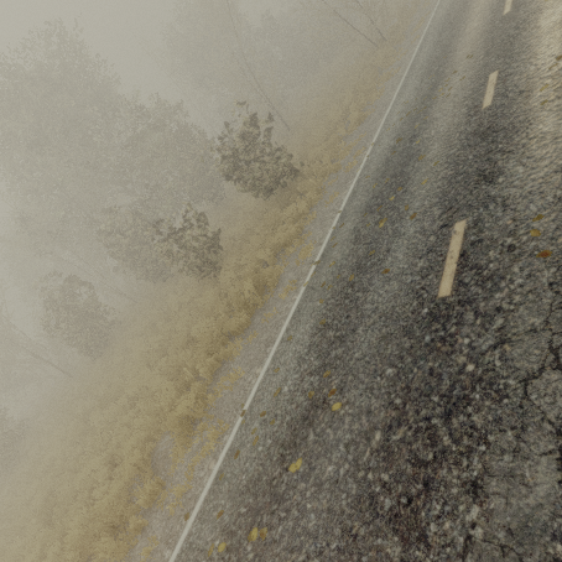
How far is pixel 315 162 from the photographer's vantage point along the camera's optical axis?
1614 centimetres

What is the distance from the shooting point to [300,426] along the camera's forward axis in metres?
5.64

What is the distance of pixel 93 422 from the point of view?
14666mm

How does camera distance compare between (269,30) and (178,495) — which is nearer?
(178,495)

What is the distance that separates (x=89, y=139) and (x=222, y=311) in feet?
47.9

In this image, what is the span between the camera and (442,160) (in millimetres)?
7995

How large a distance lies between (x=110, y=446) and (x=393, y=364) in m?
9.14

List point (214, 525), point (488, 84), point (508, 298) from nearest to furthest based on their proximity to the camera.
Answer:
1. point (508, 298)
2. point (214, 525)
3. point (488, 84)

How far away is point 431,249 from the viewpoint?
626cm

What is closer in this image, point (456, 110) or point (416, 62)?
point (456, 110)

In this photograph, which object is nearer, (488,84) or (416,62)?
(488,84)

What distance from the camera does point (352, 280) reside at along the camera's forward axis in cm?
740

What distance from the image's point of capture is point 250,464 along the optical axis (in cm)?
589

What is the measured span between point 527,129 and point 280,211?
931 cm

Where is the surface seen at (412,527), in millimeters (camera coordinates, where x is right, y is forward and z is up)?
(1177, 3598, -2222)

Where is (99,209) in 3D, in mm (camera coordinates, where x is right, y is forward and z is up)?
(-9866, 20982, 3860)

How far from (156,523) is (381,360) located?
5.19 meters

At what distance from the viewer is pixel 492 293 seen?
4827 mm

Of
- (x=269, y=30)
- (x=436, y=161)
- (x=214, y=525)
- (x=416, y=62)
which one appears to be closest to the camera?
(x=214, y=525)

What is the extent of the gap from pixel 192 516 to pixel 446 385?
447 cm

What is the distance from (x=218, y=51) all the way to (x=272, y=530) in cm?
3401

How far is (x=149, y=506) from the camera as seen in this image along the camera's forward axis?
7450mm

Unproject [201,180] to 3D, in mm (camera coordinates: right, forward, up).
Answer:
(-5076, 24808, 6346)
